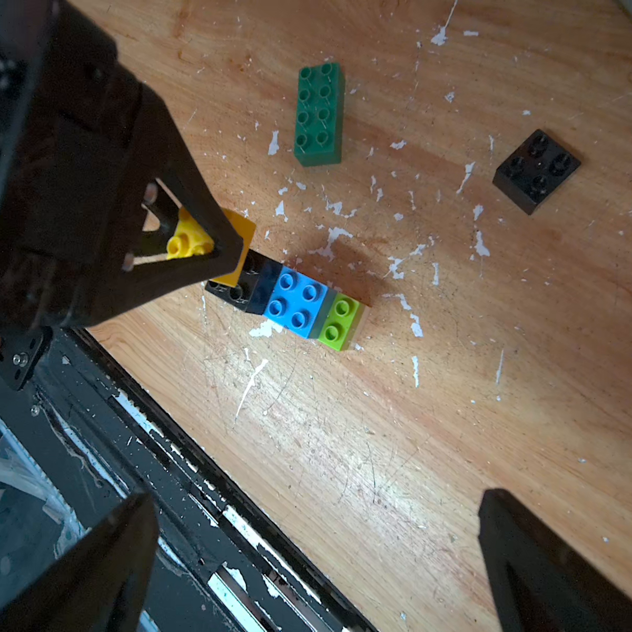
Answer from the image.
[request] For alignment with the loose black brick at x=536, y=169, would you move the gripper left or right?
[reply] Right
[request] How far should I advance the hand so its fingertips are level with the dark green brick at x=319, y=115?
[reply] Approx. 224 millimeters
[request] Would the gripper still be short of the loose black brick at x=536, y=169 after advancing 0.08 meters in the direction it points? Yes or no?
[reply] Yes
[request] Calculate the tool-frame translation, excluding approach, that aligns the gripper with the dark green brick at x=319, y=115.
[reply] Left 1 millimeter and up 90 millimeters
